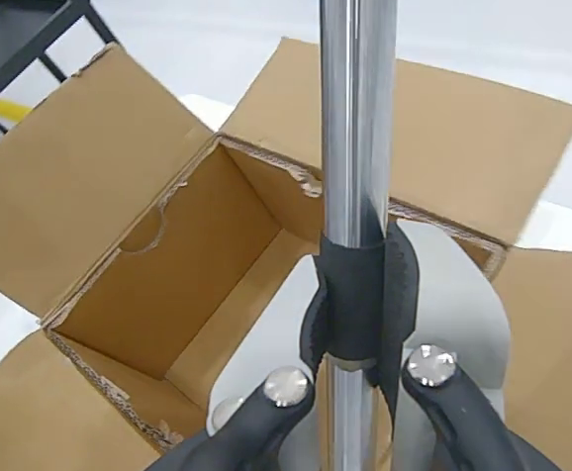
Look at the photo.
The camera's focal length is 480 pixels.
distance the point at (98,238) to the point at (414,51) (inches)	60.5
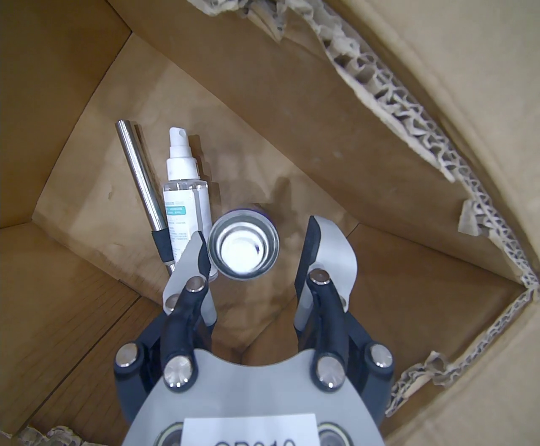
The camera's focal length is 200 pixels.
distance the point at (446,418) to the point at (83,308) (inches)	10.7
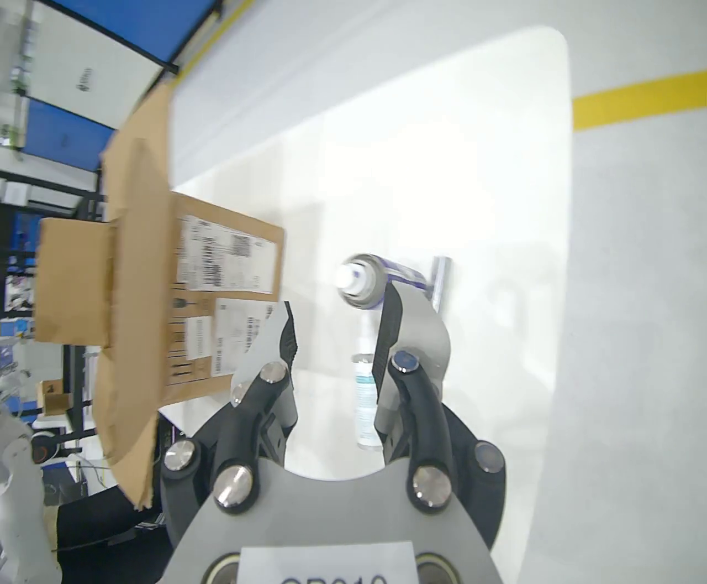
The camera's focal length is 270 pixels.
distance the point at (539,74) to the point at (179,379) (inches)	18.4
